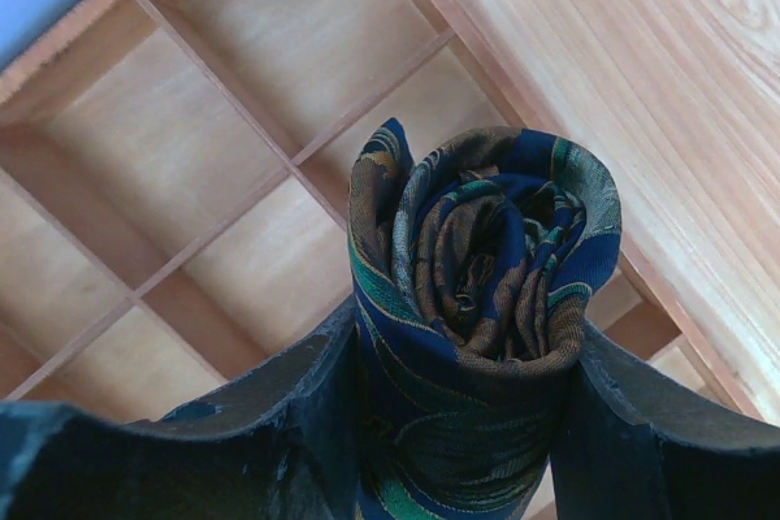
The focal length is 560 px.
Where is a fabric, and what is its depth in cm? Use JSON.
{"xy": [484, 226], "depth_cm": 12.6}
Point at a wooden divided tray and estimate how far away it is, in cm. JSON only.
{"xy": [128, 193], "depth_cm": 25.9}
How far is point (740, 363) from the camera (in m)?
0.317
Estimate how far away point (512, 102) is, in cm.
22.6
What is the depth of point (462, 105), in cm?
26.8
